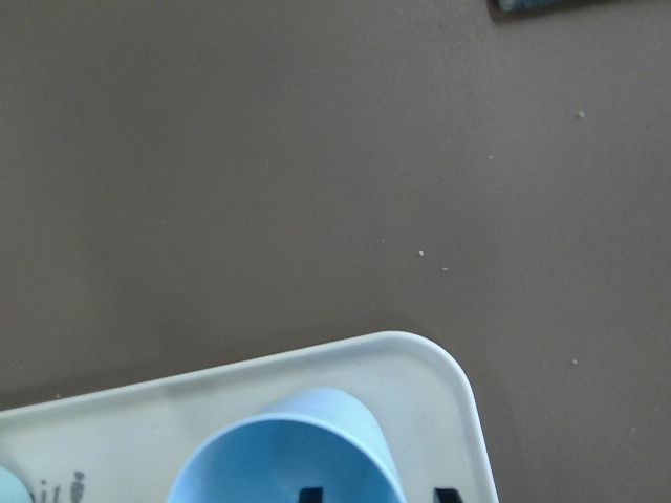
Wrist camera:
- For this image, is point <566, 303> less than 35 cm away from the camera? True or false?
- True.
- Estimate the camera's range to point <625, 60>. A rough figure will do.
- 22 cm.
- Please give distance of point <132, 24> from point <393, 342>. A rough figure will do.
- 21 cm.
